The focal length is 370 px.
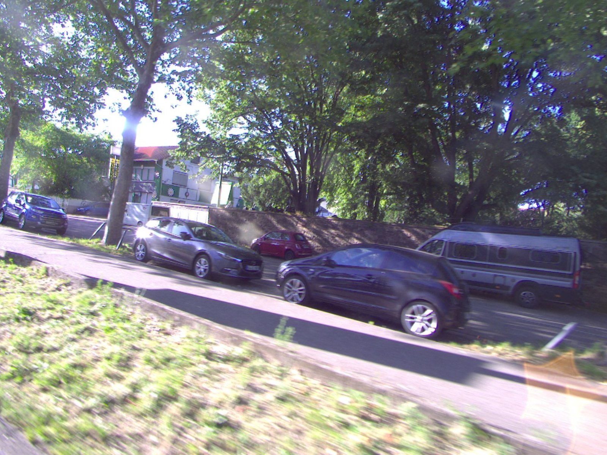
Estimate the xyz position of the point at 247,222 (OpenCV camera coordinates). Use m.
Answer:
(-3.65, -0.34, 24.19)

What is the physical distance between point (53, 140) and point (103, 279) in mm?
42544

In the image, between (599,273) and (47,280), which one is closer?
(47,280)

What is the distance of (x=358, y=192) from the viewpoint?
32.9 metres

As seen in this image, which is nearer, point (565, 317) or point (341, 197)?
point (565, 317)

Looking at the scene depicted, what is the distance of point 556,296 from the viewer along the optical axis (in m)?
12.8

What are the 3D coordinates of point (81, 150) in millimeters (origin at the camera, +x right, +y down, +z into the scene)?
(-24562, -8171, 40984)

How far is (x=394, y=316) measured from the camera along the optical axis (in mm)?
6553

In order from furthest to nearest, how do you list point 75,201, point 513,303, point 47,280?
point 75,201 → point 513,303 → point 47,280

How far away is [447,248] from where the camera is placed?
14.8 meters

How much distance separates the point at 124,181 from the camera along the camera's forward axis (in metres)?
12.7

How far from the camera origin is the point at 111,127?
15.3 metres

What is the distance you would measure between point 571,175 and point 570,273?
18.4 ft

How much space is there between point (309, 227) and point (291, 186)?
27.1 ft

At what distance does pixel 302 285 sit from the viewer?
24.5ft

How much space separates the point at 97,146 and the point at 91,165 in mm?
6442

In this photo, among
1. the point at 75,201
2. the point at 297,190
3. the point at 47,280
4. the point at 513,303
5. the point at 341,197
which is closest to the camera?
the point at 47,280

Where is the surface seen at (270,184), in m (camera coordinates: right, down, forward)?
(-2.55, -3.17, 28.79)

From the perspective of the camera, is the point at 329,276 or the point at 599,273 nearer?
the point at 329,276

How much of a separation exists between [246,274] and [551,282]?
10.5 meters

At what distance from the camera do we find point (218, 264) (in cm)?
900

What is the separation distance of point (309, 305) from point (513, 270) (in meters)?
9.14

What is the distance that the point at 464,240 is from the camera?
1449cm
